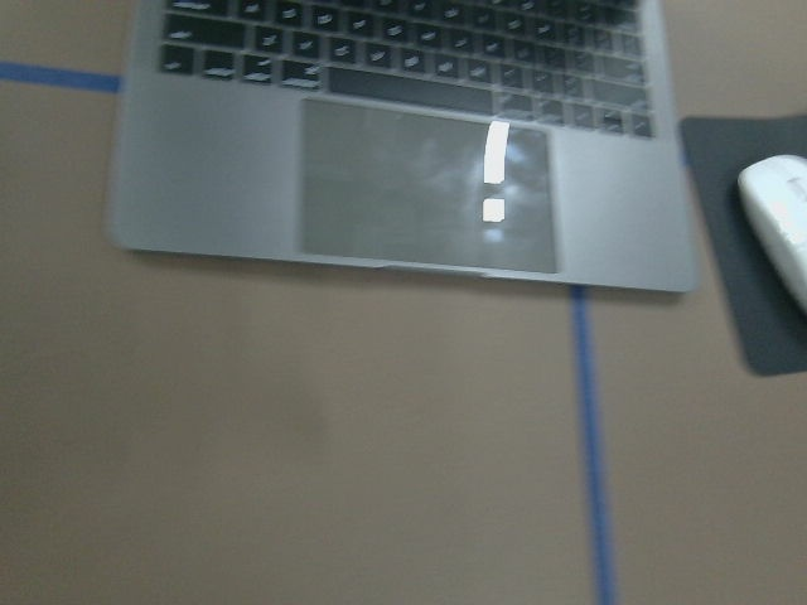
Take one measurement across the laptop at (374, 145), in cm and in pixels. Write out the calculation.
Physical size ≈ 30.1 cm
Endpoints: (117, 145), (679, 145)
Apparent size = 679 − 117 = 562 px
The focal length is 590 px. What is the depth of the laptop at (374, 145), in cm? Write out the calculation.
Distance from the camera = focal length × physical size ÷ apparent size = 590 × 30.1 ÷ 562 = 31.6 cm
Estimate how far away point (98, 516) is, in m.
0.252
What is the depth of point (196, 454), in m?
0.263
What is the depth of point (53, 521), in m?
0.250
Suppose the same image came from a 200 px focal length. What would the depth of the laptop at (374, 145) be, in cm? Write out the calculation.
Distance from the camera = focal length × physical size ÷ apparent size = 200 × 30.1 ÷ 562 = 10.7 cm
